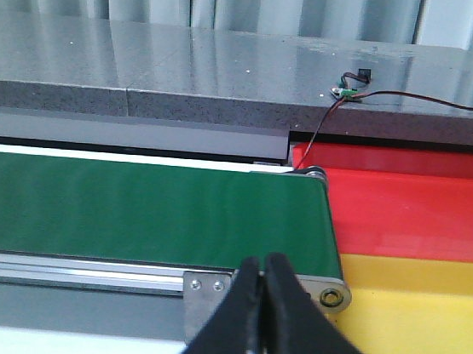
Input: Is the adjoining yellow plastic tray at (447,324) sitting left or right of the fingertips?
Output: Looks like right.
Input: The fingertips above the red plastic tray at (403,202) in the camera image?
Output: No.
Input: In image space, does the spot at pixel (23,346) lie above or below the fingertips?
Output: The spot at pixel (23,346) appears below the fingertips in the picture.
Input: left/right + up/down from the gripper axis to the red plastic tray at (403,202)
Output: You'd move 17.4 centimetres right and 14.8 centimetres down.
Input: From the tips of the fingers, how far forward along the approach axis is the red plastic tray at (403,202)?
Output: Looks like 38.4 centimetres.
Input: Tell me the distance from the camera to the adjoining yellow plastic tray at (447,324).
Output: I'd estimate 34.5 centimetres.
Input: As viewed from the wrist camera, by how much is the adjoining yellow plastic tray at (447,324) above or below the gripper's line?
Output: Approximately 16.5 centimetres down.
